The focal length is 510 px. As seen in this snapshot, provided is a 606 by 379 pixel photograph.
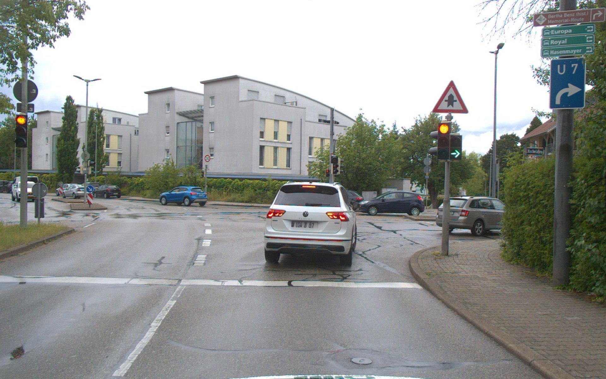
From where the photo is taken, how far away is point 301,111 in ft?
192

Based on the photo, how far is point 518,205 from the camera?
10.4 metres

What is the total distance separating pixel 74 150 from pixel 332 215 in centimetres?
7312

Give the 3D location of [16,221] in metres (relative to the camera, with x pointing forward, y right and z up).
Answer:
(14.86, -8.48, -0.98)

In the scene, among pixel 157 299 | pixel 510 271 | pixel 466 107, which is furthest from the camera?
pixel 466 107

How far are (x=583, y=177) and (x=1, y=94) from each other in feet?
35.4

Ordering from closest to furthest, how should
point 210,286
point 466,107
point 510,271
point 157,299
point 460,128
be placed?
point 157,299 → point 210,286 → point 510,271 → point 466,107 → point 460,128

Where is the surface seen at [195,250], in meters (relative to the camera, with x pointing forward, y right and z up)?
(12.12, -2.67, -1.46)

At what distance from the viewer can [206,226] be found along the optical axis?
1827 centimetres

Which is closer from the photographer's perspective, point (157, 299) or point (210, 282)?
point (157, 299)

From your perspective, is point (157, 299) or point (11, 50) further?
point (11, 50)

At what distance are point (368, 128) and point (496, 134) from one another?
522 inches

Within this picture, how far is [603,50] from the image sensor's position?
7.32 metres

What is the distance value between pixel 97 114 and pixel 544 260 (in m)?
67.8

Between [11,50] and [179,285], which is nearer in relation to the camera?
[179,285]

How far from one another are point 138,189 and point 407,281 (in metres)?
55.0

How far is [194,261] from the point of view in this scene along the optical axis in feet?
34.1

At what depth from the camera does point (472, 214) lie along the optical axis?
767 inches

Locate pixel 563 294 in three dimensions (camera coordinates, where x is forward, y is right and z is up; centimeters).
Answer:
(749, 375, -151)

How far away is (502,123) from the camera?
1083 inches

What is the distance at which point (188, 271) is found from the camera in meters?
9.26

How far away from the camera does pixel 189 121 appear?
6481 centimetres

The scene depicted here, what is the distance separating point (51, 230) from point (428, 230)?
14010mm
